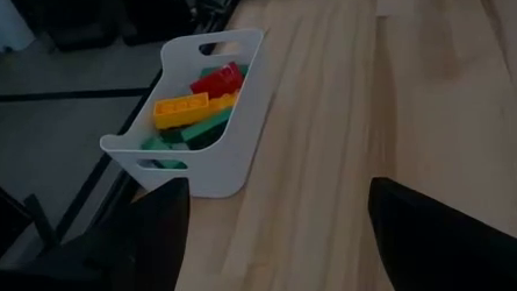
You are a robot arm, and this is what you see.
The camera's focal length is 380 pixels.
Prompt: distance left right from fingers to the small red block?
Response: left by 1.9 inches

